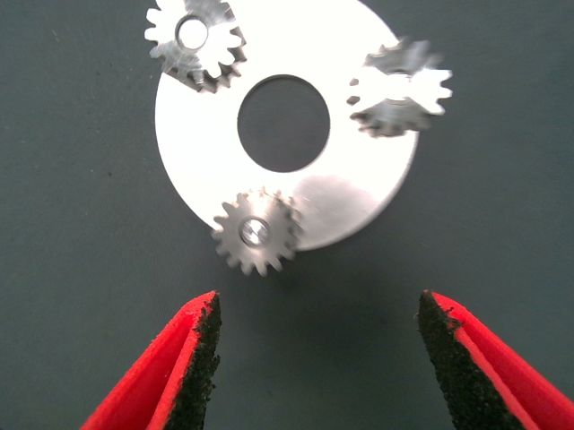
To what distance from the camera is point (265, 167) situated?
18.6 centimetres

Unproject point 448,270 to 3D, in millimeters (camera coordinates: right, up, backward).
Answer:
(91, -28, -195)

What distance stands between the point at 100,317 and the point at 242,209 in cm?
12.7

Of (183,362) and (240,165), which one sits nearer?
(183,362)

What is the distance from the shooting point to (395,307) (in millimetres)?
201

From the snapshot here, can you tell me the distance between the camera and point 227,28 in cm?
14.2

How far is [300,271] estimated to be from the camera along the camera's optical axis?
0.650 feet

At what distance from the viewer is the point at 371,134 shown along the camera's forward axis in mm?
176

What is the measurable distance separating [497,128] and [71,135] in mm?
228

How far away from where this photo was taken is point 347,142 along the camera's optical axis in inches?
7.00

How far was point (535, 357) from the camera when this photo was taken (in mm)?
204

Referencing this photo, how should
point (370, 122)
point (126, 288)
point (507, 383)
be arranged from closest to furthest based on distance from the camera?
1. point (507, 383)
2. point (370, 122)
3. point (126, 288)

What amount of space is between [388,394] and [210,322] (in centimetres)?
17.4

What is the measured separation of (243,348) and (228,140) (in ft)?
0.40

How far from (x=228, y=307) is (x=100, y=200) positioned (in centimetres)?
9.5

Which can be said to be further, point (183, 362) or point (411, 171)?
point (411, 171)

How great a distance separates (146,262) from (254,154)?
0.09 m

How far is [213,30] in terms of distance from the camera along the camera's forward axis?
0.14 meters

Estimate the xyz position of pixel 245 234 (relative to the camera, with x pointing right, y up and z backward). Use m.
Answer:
(-0.019, -0.006, -0.153)

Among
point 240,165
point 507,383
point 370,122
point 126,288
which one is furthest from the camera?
point 126,288

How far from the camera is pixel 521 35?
171 millimetres

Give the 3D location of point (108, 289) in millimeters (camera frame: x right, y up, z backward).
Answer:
(-107, -41, -204)

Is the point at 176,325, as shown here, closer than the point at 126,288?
Yes
